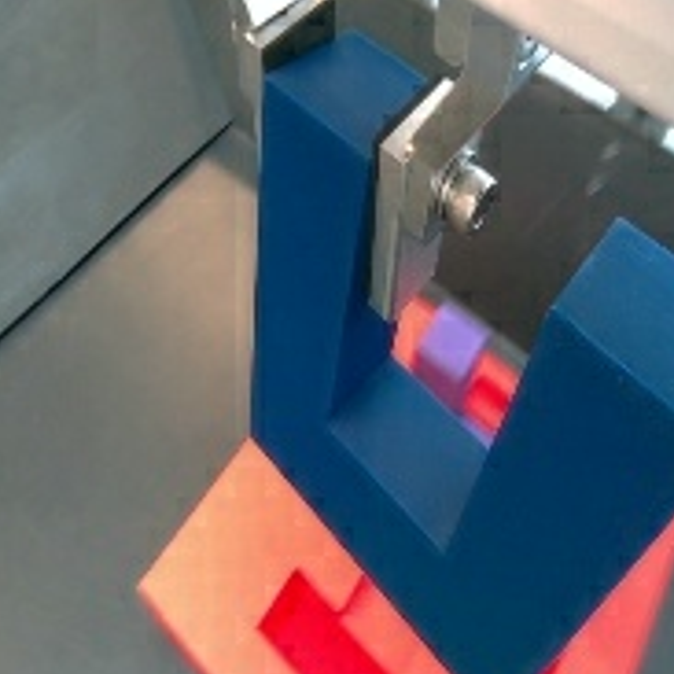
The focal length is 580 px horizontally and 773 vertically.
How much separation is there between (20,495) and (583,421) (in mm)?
399

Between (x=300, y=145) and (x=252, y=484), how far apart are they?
0.246m

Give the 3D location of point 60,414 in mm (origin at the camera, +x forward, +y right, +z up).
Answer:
(421, -207, -44)

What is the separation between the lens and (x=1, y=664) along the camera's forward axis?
0.342 m

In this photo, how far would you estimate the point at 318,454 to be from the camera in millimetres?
168

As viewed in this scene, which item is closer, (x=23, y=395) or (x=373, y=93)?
(x=373, y=93)

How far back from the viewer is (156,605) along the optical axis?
1.021ft

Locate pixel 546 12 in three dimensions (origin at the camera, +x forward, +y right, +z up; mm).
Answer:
(72, 26, 30)

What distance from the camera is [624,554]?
0.351 ft

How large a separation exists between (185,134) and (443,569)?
1.534 feet

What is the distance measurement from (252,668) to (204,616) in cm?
3.4

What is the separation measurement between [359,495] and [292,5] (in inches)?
3.77

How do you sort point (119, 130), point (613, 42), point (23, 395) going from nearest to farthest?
point (613, 42)
point (23, 395)
point (119, 130)

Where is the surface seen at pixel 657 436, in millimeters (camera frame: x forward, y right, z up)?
(93, 51, -12)

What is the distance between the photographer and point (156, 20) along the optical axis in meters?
0.527

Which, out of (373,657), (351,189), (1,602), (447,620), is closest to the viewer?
(351,189)

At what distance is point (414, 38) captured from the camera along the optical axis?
16.50 inches

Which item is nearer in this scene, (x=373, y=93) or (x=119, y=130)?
(x=373, y=93)

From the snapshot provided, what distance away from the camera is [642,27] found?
66 millimetres

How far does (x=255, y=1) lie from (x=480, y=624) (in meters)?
0.123

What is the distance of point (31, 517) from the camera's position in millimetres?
385

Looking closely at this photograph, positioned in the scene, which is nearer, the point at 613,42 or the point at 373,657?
the point at 613,42

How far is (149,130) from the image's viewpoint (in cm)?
51.9
